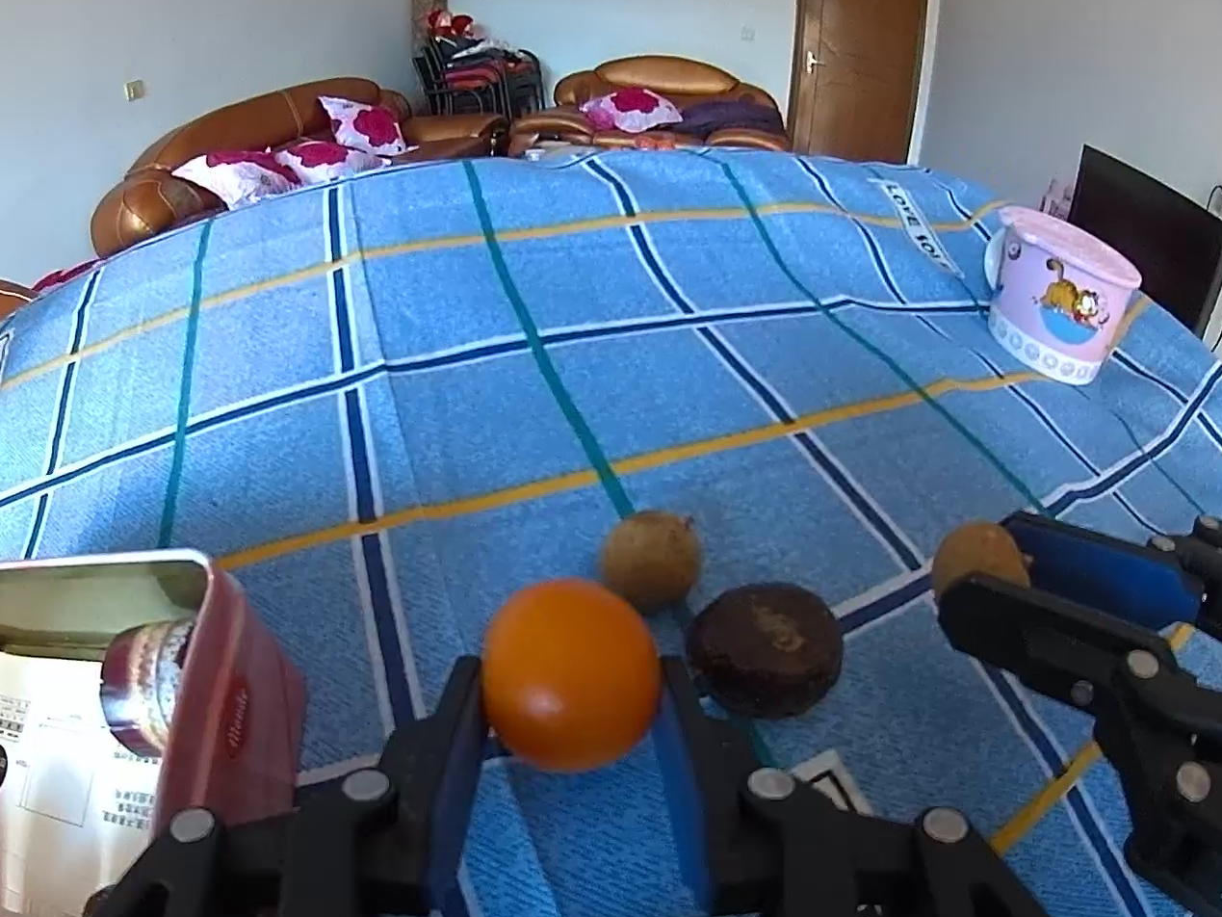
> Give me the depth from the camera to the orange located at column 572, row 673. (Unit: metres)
~0.100 metres
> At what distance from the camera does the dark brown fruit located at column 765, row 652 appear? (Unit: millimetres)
~123 millimetres
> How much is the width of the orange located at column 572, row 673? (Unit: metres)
~0.033 metres
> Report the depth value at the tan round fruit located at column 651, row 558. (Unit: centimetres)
~14.4 centimetres
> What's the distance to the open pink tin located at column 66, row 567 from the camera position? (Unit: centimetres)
~10.8 centimetres
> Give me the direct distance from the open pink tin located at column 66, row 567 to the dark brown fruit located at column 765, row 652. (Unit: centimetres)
~17.2 centimetres
